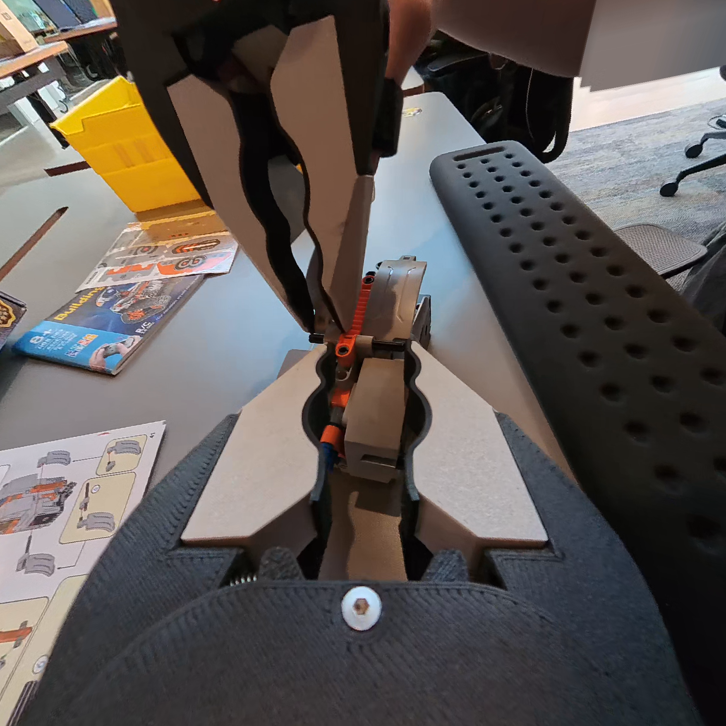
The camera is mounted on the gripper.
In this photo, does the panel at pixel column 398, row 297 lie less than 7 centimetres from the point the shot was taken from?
nope
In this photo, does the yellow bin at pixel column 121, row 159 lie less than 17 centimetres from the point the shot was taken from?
nope
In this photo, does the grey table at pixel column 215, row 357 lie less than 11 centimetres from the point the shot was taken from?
nope
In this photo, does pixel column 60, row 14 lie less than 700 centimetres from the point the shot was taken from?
yep
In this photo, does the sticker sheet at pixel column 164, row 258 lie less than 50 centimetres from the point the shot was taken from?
yep
